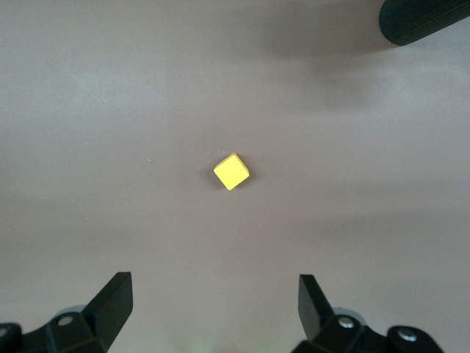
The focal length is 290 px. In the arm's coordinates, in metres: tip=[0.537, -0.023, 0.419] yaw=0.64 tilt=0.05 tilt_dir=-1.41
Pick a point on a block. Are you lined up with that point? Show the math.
Block: at (230, 170)
Where the gripper would land: (233, 177)
Offset right in the image: about -0.005 m
Offset up in the image: about 0.013 m
Image right, in the arm's axes = (cos(yaw), sin(yaw)) = (cos(0.64), sin(0.64)) = (0.802, 0.597)
Image up, in the arm's axes = (-sin(yaw), cos(yaw)) = (-0.597, 0.802)
Move = offset right * image right + offset up * image up = -0.005 * (0.802, 0.597) + 0.013 * (-0.597, 0.802) = (-0.012, 0.007) m
New position = tip + move = (0.537, -0.023) + (-0.012, 0.007) = (0.525, -0.016) m
Length of the move = sqrt((-0.012)^2 + 0.007^2) = 0.014 m
Lined up (within 0.02 m)? 0.014 < 0.02, so yes
